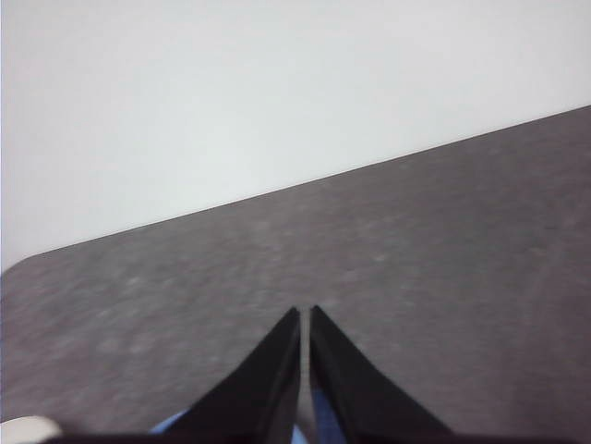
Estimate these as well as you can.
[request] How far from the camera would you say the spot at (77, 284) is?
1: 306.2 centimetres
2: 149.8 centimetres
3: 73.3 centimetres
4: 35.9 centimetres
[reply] 3
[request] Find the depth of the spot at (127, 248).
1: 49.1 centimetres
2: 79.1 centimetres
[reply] 2
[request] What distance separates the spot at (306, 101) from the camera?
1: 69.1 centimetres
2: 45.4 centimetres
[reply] 1
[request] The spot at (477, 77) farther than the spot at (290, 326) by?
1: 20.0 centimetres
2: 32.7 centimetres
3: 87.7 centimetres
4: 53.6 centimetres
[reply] 4
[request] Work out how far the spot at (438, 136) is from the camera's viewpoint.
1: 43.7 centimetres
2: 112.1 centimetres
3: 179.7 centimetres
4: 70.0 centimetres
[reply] 4
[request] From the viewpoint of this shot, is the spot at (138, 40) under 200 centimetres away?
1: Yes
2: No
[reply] 1
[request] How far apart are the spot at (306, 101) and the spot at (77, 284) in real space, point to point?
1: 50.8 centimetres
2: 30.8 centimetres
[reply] 1
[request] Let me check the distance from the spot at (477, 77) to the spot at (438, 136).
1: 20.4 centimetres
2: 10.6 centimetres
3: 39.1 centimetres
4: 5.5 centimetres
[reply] 2
